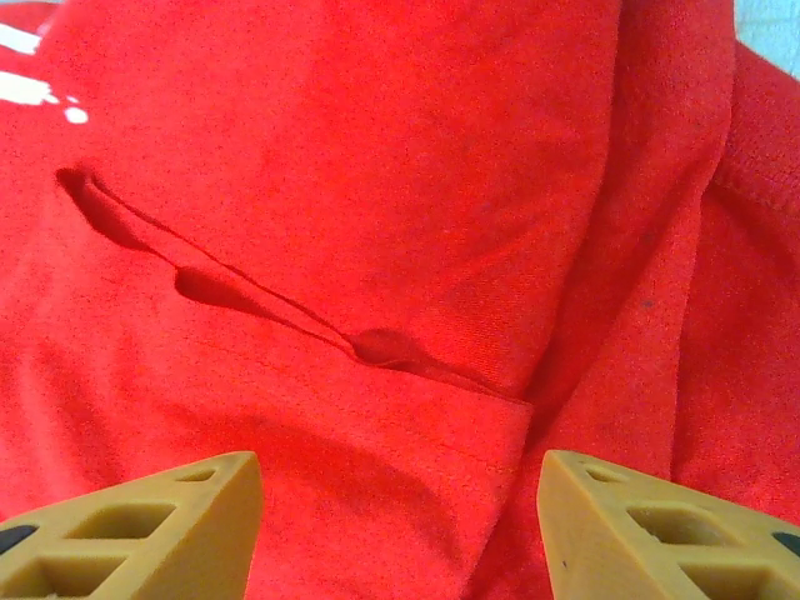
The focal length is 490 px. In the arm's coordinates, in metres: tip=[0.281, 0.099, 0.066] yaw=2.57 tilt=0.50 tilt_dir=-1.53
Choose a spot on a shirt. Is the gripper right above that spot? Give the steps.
Shirt: at (376, 344)
Going straight down, the gripper lands at: (452, 405)
Error right in the image ≈ -0.022 m
Error up in the image ≈ 0.016 m
Image right, in the arm's axes = (cos(yaw), sin(yaw)) = (cos(2.57), sin(2.57)) = (-0.841, 0.541)
Image up, in the arm's axes = (-sin(yaw), cos(yaw)) = (-0.541, -0.841)
Move = error right · image right + error up · image up = -0.022 · (-0.841, 0.541) + 0.016 · (-0.541, -0.841) = (0.010, -0.025) m
Target = tip + move = (0.281, 0.099) + (0.010, -0.025) = (0.291, 0.074) m
Distance to move = √(0.010² + (-0.025)²) = 0.027 m
Lined up (within 0.02 m)? 0.027 ≥ 0.02, so no
